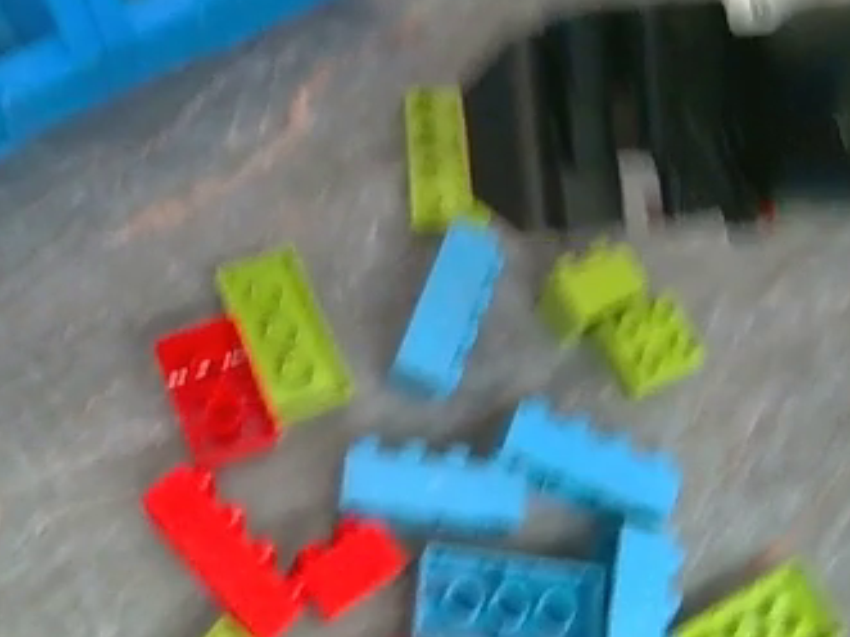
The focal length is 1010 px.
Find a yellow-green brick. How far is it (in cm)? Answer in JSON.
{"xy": [265, 291], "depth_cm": 38.8}
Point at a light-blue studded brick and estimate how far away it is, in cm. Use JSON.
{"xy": [489, 604], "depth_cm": 34.4}
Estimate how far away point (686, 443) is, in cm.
39.6
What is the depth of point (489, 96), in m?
0.292
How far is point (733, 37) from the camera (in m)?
0.261
